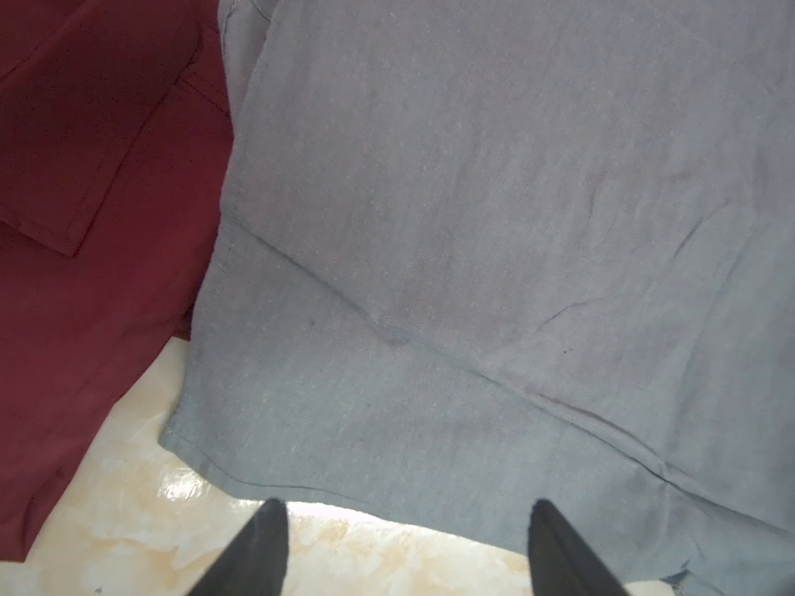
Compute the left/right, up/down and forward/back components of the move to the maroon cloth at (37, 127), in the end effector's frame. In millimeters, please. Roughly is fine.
139 millimetres left, 72 millimetres up, 105 millimetres forward

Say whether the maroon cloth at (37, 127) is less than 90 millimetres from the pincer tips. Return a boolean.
False

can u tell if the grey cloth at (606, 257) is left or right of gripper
Right

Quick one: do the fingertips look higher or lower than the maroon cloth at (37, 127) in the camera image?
Lower

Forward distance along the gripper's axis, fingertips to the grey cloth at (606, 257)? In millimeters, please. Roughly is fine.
170 millimetres

